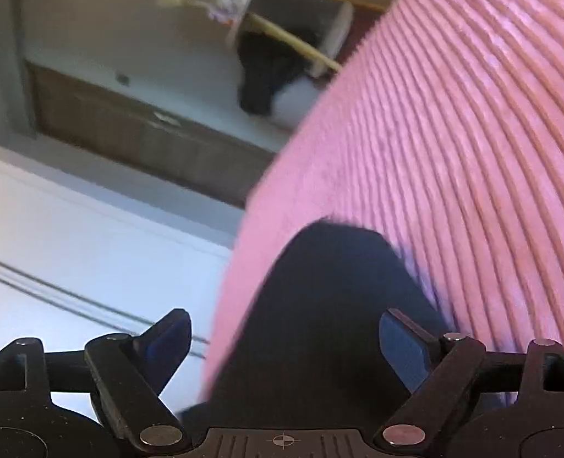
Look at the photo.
Q: Which object has the greater depth, the bedspread at (556, 128) or the low wooden bench at (149, 128)? Answer in a sentence.
A: Measured from the camera, the farther of the bedspread at (556, 128) and the low wooden bench at (149, 128) is the low wooden bench.
Q: Would you say the point at (64, 2) is behind the point at (61, 154), depth-wise, from the camera's view? Reply YES or NO.
A: NO
Q: Please report the distance between the lens and the point at (122, 109). Roughly is fine. Answer in a sentence.
A: The point at (122, 109) lies at roughly 2.7 m from the camera.
Q: Need the closer of the point at (288, 14) and the point at (69, 116) to the camera. Answer in a sentence.
A: Checking the point at (288, 14) against the point at (69, 116), the one with less depth is the point at (288, 14).
